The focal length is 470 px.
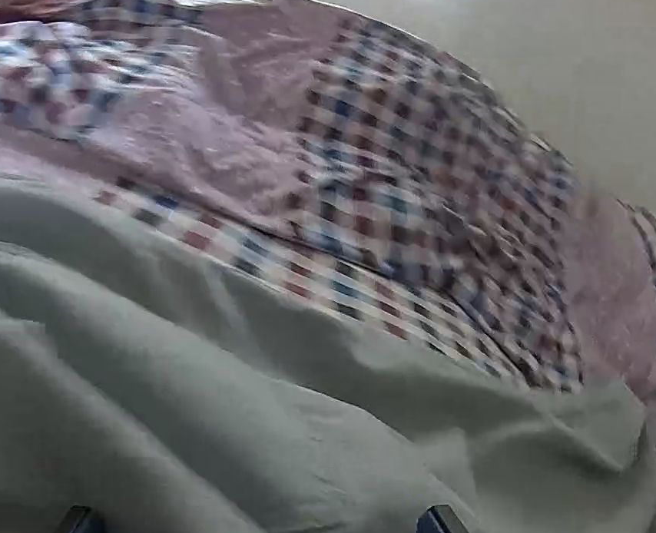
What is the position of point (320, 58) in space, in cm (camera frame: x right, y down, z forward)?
(-0.1, -34.0, 71.6)

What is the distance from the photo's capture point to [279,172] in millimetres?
560

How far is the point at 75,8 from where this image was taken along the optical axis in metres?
0.646

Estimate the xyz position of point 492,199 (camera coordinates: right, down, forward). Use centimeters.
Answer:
(29.1, -13.0, 80.4)

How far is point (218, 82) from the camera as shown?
631 millimetres

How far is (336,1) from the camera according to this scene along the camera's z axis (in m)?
1.087

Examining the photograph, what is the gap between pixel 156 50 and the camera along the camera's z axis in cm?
61.3

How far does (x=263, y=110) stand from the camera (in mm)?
650

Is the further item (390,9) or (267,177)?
(390,9)

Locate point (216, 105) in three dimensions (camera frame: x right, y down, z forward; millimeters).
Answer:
(-142, -227, 612)

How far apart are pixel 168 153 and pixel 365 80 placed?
375 mm

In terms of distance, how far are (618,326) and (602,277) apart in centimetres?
10.6

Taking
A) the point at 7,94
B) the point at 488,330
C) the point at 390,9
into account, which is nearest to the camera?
the point at 7,94

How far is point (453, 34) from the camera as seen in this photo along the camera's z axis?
3.680ft

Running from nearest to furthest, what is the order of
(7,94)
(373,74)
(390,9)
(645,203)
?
(7,94), (373,74), (390,9), (645,203)

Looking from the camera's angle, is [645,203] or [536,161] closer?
[536,161]

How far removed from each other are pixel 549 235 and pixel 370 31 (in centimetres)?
50.1

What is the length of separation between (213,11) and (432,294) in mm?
556

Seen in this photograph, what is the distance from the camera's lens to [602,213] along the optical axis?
90.2 cm

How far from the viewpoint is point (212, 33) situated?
67.3 cm

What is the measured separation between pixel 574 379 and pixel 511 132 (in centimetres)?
48.7

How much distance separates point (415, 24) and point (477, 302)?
0.832 metres

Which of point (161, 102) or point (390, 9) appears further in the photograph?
point (390, 9)
